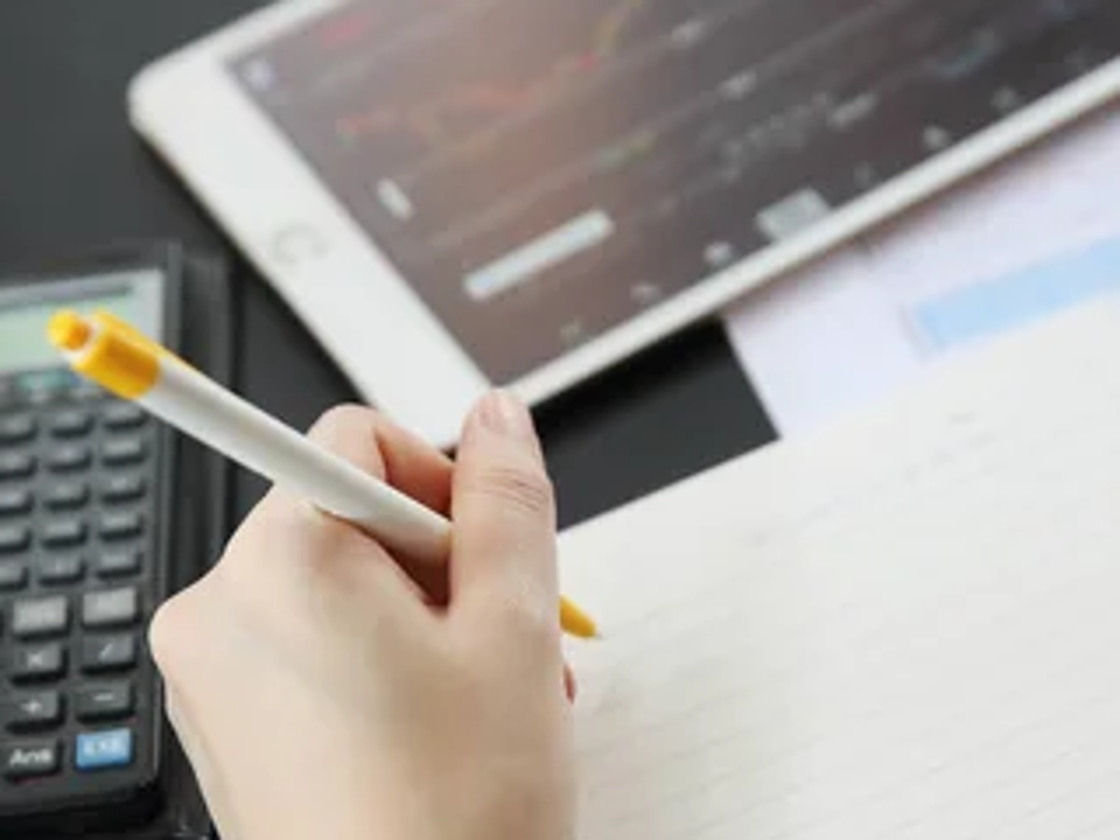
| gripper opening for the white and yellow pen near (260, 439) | 10 mm. |
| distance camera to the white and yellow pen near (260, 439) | 646 mm. |
